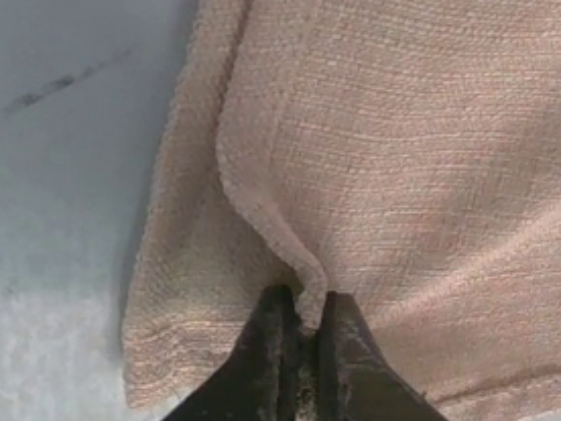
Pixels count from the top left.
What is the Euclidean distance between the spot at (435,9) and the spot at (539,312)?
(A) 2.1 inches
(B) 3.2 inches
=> (B)
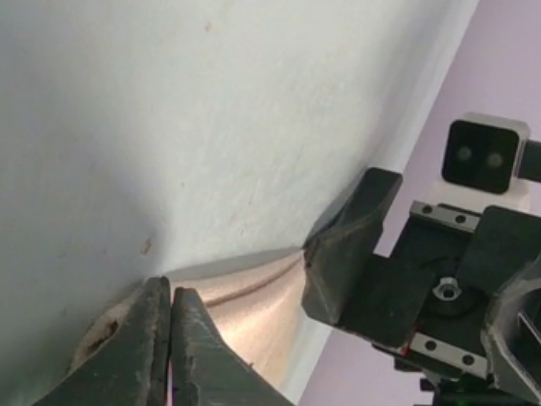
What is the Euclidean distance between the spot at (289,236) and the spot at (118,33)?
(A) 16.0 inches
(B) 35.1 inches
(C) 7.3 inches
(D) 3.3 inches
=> (C)
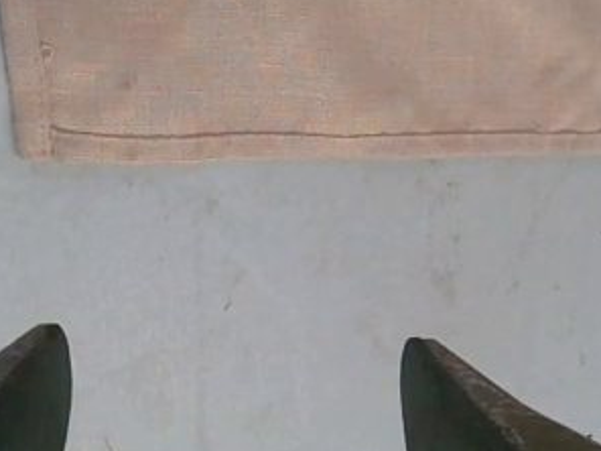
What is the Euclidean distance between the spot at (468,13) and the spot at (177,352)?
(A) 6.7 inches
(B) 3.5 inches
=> (A)
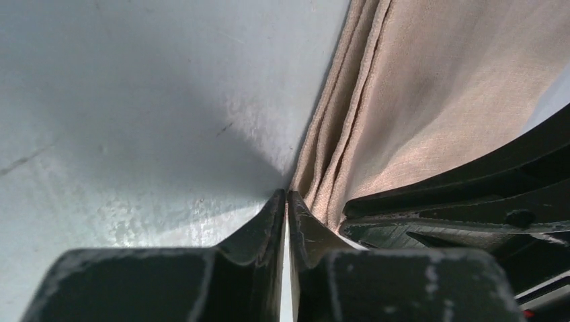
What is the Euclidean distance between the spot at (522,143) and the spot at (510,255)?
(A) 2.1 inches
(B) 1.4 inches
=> (A)
